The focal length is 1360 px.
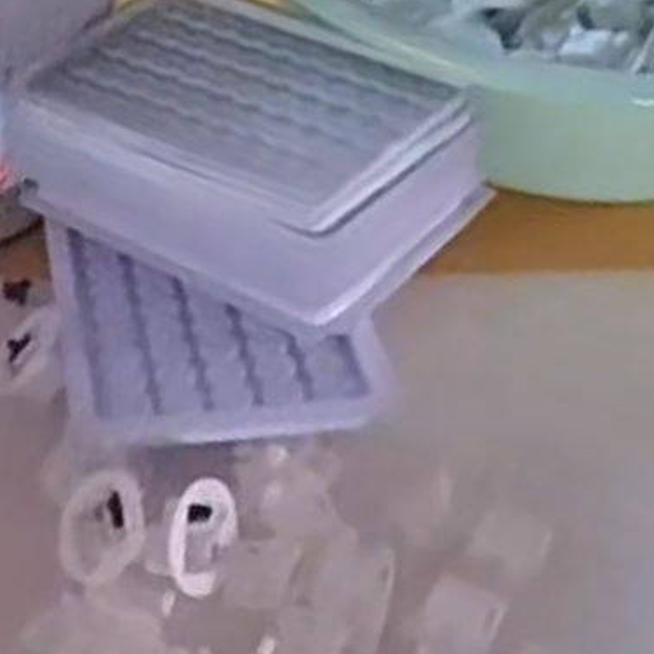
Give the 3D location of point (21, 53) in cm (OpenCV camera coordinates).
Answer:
(-9.4, -8.4, 41.1)

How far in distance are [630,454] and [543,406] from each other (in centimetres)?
3.0

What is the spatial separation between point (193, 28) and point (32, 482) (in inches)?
6.40

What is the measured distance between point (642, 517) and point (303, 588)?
10.7 cm

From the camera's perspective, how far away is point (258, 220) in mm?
395

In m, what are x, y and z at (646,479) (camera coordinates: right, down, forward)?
(0.097, 0.047, 0.430)

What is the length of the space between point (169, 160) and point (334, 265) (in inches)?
2.38

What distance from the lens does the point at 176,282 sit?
45.1 cm

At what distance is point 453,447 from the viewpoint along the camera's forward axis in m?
0.428

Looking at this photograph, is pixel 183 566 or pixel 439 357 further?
pixel 439 357

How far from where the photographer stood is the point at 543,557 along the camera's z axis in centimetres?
40.8

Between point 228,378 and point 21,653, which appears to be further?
point 228,378

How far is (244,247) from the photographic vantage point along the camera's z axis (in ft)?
1.308

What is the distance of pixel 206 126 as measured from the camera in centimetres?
41.7

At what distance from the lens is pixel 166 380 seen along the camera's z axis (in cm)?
41.1

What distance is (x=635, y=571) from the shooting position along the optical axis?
0.409 metres

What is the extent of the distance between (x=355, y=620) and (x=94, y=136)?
166mm

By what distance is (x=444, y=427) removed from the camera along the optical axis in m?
0.433

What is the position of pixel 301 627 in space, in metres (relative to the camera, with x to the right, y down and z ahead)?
(-0.007, 0.085, 0.385)

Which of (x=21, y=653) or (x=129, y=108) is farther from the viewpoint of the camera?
(x=129, y=108)

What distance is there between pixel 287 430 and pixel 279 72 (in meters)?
0.117
